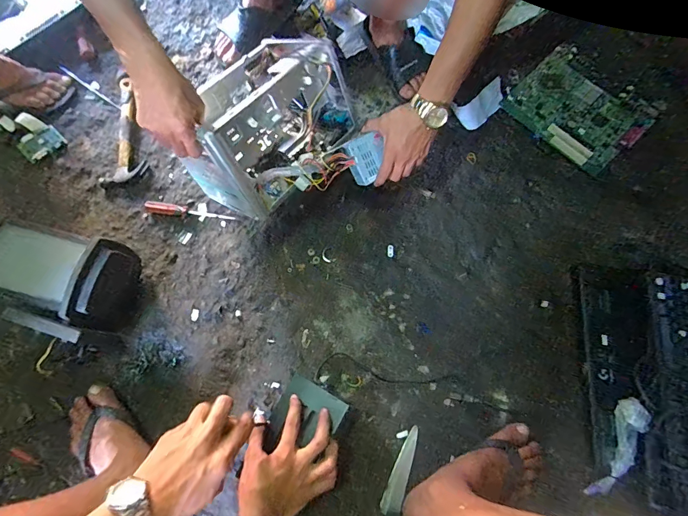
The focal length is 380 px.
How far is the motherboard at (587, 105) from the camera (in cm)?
86.0
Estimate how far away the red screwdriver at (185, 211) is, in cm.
79.4
